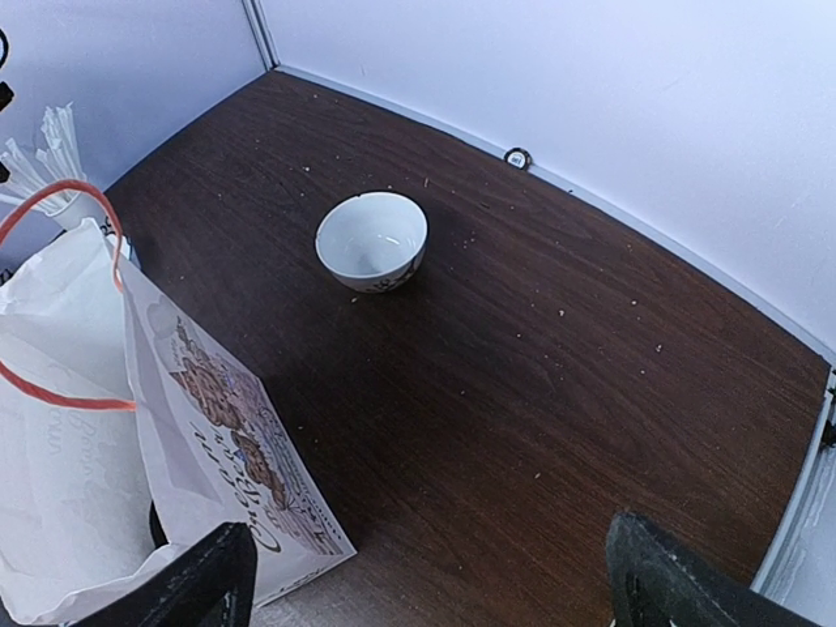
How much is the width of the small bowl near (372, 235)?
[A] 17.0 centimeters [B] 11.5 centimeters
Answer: [B] 11.5 centimeters
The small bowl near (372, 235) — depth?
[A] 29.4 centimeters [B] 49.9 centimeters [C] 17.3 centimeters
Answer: [B] 49.9 centimeters
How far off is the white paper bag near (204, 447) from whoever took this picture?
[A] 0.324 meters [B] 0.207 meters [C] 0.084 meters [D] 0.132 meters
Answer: [B] 0.207 meters
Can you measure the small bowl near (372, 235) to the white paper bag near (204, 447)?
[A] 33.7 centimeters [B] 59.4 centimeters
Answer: [A] 33.7 centimeters
